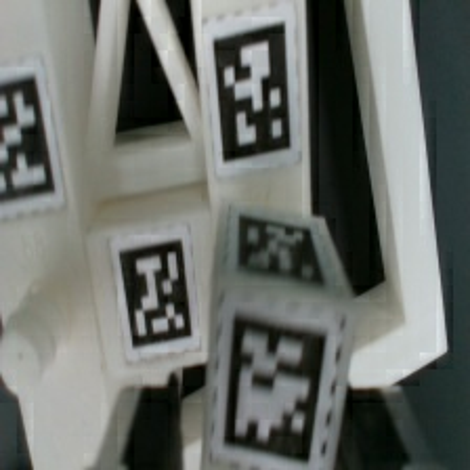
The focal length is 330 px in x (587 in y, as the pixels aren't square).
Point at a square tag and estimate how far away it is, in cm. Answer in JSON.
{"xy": [250, 55], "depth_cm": 9.1}
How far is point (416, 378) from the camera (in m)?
0.230
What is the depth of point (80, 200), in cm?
10.1
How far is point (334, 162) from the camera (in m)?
0.198
